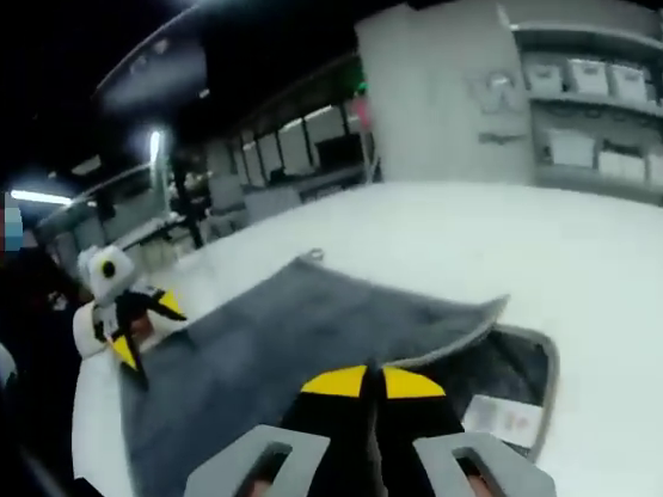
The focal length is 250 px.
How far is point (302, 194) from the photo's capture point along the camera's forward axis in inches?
91.30

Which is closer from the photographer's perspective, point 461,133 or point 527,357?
point 527,357

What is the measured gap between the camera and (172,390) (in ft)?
0.635

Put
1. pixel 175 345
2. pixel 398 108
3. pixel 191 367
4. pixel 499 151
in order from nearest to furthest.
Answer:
1. pixel 191 367
2. pixel 175 345
3. pixel 499 151
4. pixel 398 108

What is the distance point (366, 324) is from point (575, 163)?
2.140 metres

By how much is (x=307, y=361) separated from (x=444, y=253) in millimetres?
251

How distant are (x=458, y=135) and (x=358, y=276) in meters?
2.430

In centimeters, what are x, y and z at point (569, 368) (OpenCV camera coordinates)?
(18.0, 9.5, 11.3)

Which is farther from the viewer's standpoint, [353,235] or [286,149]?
[286,149]

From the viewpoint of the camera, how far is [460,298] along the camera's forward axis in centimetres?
24.4

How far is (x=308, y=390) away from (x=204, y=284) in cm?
43.8

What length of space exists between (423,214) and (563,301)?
399mm

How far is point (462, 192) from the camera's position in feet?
2.240

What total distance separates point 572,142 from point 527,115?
0.588 m

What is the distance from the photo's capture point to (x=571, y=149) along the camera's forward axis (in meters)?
1.141

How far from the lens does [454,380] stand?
14.5cm

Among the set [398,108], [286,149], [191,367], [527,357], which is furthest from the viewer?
[286,149]

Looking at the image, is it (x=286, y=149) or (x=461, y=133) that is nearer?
(x=461, y=133)

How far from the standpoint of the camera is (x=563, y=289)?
0.192 metres

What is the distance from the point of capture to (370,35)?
2.043m

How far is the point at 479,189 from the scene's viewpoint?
2.269ft

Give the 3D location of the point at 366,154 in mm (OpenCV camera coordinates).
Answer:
(360, -1030, 2633)

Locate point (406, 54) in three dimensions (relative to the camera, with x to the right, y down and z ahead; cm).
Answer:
(67.4, -197.0, 192.0)
